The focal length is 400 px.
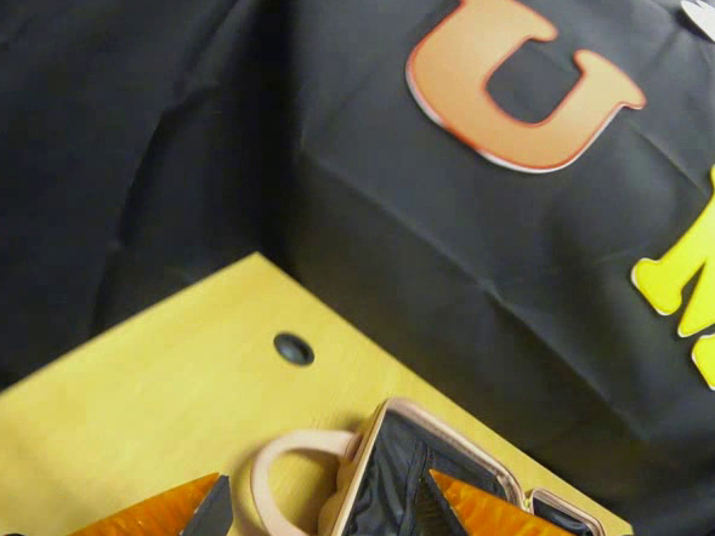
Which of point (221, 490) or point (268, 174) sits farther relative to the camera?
point (268, 174)

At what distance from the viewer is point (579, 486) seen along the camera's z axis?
1.739 ft

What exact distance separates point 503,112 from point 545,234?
0.612 feet

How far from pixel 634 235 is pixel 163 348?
0.581m

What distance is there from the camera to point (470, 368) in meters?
0.521

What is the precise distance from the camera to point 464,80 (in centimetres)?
42.3

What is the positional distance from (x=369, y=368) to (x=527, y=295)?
238mm

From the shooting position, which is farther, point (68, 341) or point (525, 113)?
point (68, 341)

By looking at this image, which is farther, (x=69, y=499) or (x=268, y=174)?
(x=268, y=174)

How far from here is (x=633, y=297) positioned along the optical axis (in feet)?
1.449

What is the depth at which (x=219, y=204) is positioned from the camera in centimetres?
52.9

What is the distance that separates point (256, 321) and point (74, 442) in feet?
0.837

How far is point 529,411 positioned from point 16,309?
2.631ft

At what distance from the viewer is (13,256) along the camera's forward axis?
0.356m

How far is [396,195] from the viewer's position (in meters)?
0.477

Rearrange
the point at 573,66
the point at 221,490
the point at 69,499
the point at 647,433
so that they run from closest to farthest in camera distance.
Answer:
the point at 221,490 < the point at 69,499 < the point at 573,66 < the point at 647,433

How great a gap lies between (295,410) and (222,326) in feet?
0.405

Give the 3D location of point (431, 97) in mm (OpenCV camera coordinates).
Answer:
(94, -245, 434)

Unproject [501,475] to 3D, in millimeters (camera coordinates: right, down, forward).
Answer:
(167, 255, 347)

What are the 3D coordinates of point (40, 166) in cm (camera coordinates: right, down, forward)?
(-36.9, -15.6, 32.7)

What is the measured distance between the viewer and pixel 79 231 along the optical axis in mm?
425

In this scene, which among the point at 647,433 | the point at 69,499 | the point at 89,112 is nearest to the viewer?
the point at 69,499

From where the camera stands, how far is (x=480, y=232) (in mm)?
474
